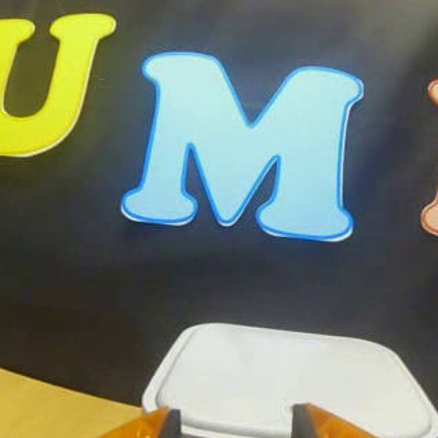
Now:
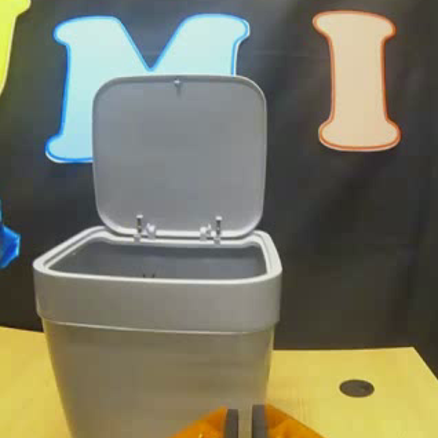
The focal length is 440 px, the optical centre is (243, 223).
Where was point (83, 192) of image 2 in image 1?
[156, 256]
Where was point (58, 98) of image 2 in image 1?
[141, 145]
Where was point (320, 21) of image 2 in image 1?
[436, 89]
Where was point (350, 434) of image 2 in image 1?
out of view
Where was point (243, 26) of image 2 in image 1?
[356, 86]
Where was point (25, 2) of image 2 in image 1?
[109, 24]
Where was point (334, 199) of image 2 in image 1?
[425, 287]
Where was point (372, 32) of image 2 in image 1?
out of view
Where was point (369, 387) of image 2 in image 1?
out of view
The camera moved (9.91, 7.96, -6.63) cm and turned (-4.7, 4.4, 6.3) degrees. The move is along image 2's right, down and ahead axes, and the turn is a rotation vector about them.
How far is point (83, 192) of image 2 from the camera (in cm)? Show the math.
Same point in image 1: (156, 256)
Lens distortion: too large to triangulate
Estimated depth ≈ 74.4 cm
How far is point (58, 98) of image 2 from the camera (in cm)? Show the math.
Same point in image 1: (141, 145)
Lens distortion: too large to triangulate
Estimated depth ≈ 71.7 cm
